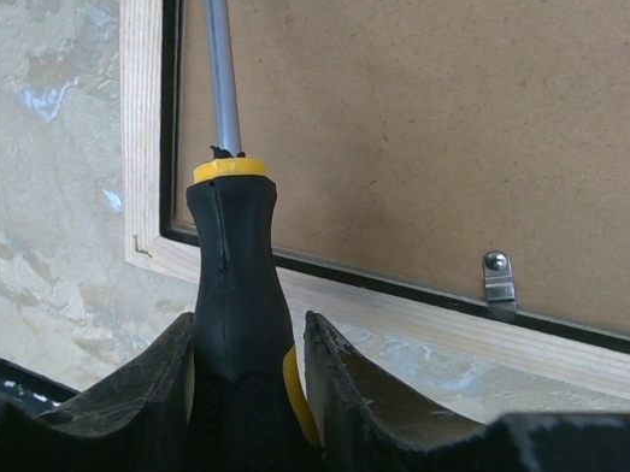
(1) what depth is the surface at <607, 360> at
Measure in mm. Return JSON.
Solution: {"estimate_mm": 167}
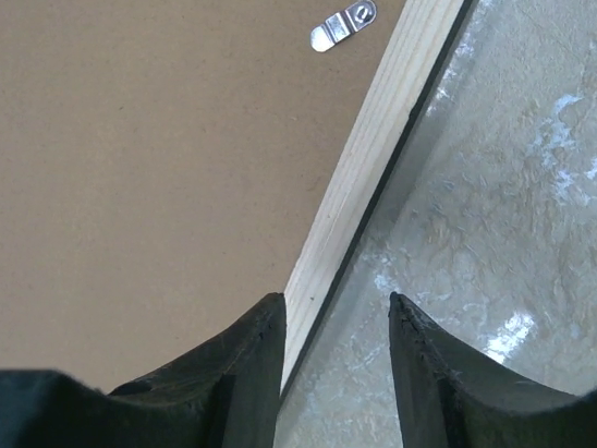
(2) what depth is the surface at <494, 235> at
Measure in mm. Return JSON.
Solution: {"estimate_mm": 160}
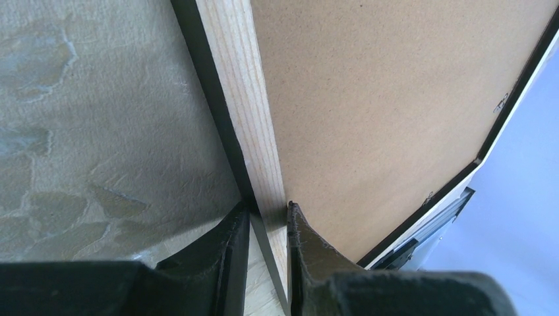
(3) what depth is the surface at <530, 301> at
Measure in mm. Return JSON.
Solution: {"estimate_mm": 563}
